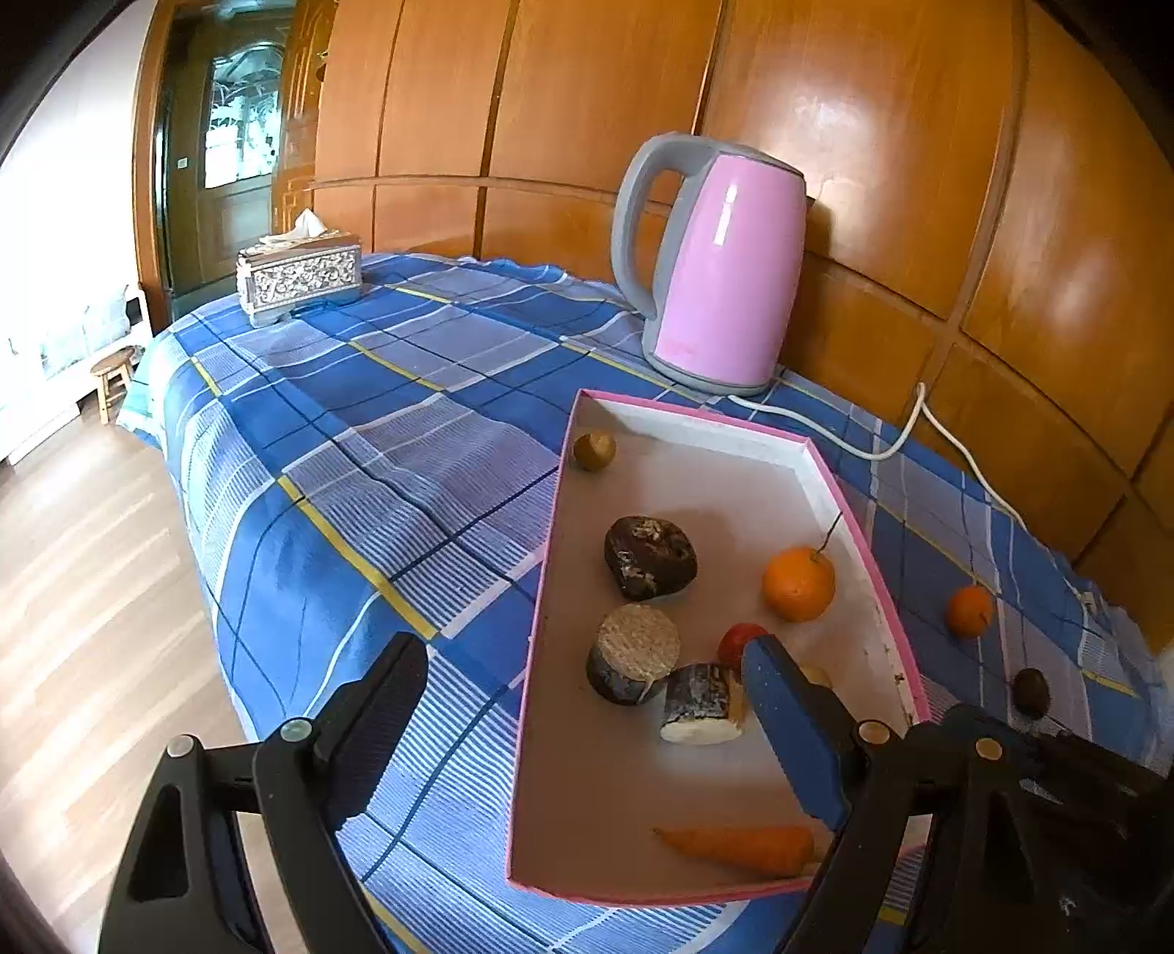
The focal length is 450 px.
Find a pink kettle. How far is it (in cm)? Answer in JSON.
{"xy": [723, 265], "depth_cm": 34.4}
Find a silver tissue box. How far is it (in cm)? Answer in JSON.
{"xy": [298, 276], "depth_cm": 43.5}
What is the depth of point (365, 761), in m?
0.066
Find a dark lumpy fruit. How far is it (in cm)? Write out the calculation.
Position in the image: (650, 556)
Opposite edges: (607, 566), (691, 544)
Apparent size = sqrt((691 - 607)^2 + (566 - 544)^2) = 87 px
Real size ≈ 4.4 cm
Distance = focal length * real size / apparent size = 450 * 4.4 / 87 = 22.8 cm
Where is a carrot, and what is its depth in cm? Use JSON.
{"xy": [742, 848], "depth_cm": 12.2}
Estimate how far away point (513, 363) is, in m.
0.410
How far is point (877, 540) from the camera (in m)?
0.298
